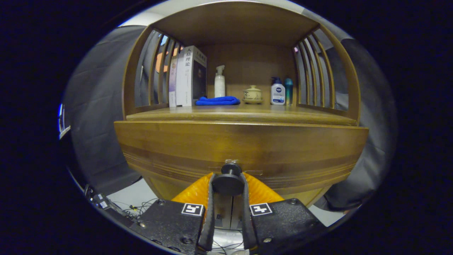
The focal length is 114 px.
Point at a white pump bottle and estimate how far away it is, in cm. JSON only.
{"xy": [219, 82], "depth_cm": 43.6}
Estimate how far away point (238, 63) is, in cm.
44.3
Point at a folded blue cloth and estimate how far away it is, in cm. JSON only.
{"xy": [218, 100], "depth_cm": 36.7}
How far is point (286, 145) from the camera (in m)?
0.143
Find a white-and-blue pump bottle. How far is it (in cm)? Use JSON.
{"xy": [277, 91], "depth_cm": 42.5}
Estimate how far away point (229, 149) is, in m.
0.153
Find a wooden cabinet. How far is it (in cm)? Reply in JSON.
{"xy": [240, 149], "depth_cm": 15.1}
